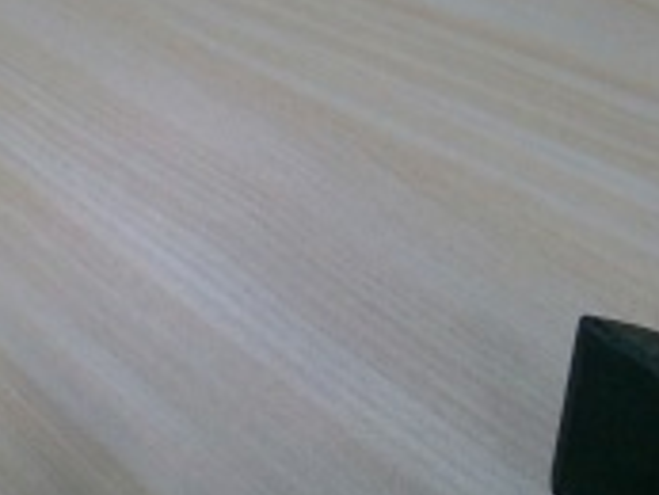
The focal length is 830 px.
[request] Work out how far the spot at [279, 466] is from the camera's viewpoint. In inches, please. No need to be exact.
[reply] 5 inches.
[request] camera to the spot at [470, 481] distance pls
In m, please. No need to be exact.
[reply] 0.13 meters.
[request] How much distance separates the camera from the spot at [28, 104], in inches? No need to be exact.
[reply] 7 inches.
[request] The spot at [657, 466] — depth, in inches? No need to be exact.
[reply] 3 inches.
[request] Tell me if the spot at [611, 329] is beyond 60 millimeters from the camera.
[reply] Yep.
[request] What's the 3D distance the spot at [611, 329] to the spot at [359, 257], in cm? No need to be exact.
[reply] 6 centimeters.
